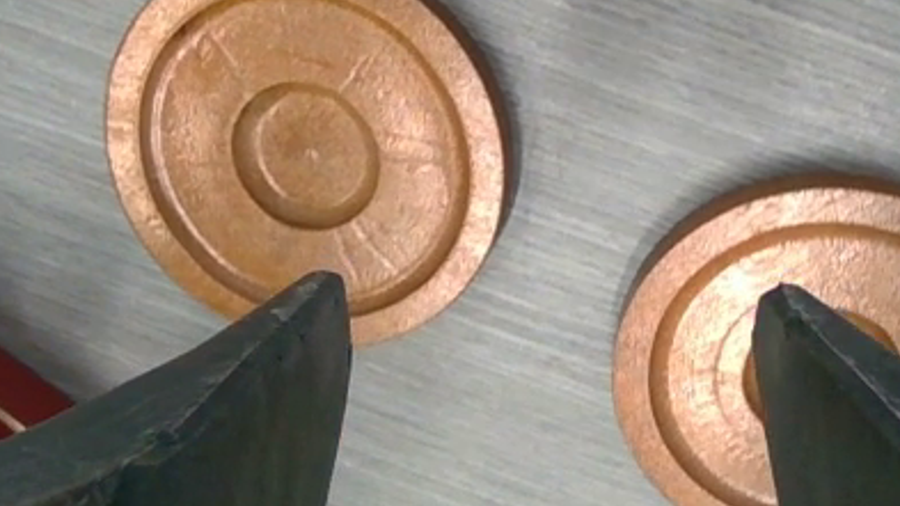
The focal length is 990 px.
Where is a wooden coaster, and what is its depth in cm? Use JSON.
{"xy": [308, 156], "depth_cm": 26.4}
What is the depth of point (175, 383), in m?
0.100
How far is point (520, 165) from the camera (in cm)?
26.1
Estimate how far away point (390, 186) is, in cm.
26.0
